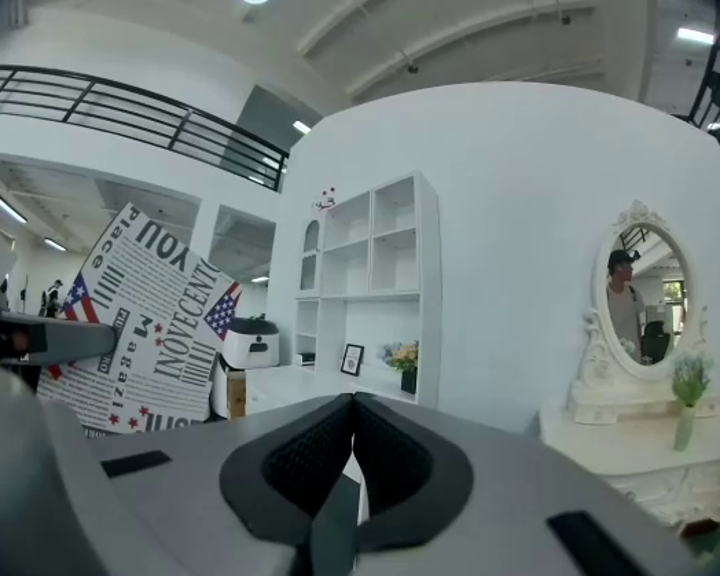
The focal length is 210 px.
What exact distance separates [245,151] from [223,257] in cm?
206.9

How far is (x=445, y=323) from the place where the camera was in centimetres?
102.6

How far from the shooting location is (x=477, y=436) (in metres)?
0.061

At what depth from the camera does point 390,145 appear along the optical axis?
1473 millimetres

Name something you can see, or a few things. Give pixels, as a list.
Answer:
- book [136,319]

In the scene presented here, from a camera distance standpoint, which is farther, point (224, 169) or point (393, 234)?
point (224, 169)

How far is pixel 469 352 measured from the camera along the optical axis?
924 millimetres

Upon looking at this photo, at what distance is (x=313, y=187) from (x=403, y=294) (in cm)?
178.3

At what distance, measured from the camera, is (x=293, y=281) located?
2058mm

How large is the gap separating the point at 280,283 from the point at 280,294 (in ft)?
0.425

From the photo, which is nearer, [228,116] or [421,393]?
[421,393]

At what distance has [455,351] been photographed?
0.968 m

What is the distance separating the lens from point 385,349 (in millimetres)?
1053

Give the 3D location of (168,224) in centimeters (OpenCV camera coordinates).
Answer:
(-285.6, -94.6, 235.4)

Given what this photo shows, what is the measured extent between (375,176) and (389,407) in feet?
5.625

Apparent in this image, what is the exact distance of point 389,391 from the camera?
3.356ft

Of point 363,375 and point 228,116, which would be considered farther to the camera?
point 228,116

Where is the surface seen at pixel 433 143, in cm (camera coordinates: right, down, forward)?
(50.7, -99.0, 121.4)
